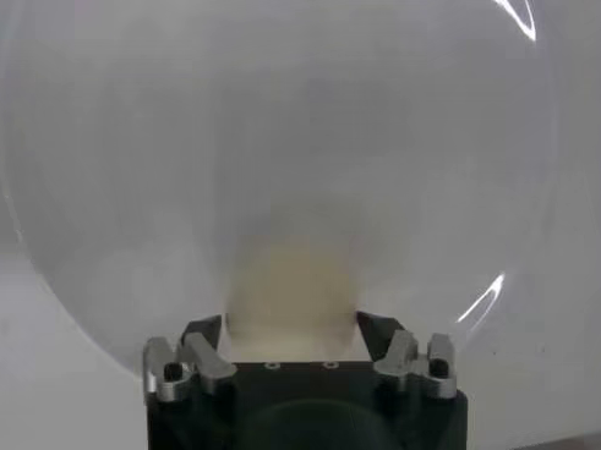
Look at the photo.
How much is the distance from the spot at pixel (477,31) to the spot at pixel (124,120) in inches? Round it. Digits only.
8

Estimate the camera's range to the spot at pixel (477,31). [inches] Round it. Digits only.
10

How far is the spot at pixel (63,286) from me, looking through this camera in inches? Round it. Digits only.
8

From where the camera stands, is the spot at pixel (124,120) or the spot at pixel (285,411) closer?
spot at pixel (285,411)

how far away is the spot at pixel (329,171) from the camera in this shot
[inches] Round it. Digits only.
10

